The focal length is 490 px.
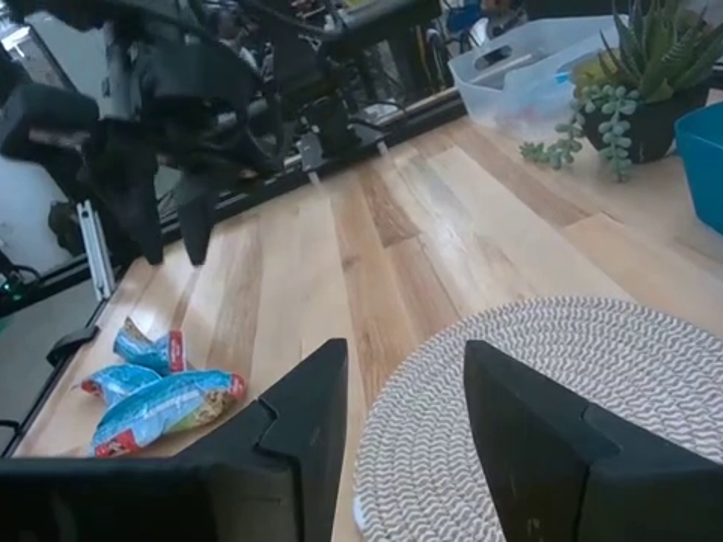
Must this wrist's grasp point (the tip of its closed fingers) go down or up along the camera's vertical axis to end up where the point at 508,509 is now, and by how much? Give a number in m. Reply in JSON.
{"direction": "down", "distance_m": 0.021}

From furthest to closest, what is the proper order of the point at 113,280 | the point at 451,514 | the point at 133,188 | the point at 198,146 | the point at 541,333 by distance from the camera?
the point at 113,280
the point at 198,146
the point at 133,188
the point at 541,333
the point at 451,514

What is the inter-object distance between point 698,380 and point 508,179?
0.971 ft

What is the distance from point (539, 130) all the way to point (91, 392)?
0.53 m

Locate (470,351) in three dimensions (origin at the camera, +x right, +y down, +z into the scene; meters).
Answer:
(0.023, 0.017, 0.102)

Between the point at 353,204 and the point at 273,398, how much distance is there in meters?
0.52

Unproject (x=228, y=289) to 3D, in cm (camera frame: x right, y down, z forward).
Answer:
(-14.3, 2.0, 52.5)

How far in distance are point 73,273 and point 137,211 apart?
1.761 ft

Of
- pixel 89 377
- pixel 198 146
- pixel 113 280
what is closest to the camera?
pixel 198 146

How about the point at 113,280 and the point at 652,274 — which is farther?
the point at 113,280

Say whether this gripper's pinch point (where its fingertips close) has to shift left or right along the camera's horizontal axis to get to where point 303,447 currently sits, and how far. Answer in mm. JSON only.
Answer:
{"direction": "left", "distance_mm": 18}

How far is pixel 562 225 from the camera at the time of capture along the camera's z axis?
382 millimetres

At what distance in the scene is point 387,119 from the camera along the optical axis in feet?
2.43

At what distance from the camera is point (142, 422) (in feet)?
1.10

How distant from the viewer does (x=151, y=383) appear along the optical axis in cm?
35.5

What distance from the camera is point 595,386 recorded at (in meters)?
0.24

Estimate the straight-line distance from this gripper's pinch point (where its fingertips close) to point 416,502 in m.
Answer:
0.15

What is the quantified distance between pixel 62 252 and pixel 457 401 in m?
4.35

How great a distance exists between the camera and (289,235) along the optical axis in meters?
0.58

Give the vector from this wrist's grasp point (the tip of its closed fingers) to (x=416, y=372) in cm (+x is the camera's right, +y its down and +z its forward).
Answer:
(2.3, 4.2, 18.9)

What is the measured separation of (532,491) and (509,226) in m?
0.36

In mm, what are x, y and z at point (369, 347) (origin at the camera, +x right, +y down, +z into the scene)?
(6, 54, 347)

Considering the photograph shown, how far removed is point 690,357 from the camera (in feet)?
0.77

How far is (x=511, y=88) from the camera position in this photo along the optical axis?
0.53m

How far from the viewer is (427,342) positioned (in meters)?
0.32

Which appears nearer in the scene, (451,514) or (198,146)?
(451,514)

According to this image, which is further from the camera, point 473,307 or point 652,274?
point 473,307
